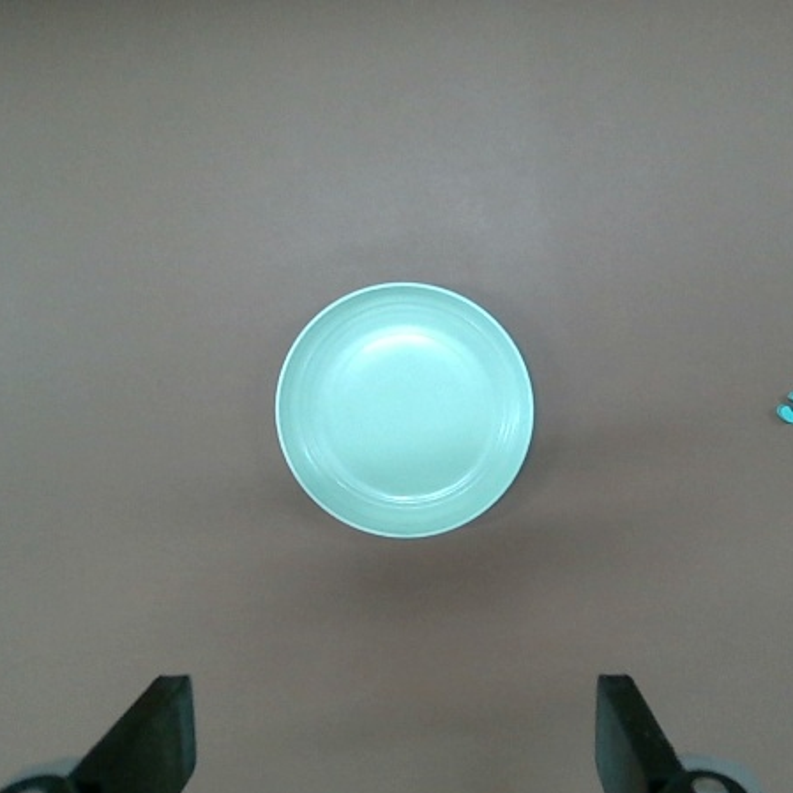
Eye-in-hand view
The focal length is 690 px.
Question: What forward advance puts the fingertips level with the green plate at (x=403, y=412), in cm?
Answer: 38.5

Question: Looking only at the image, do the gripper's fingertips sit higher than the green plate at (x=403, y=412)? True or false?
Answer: False

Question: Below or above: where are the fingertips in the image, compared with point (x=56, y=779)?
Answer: Above

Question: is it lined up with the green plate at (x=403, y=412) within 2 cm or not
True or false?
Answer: False

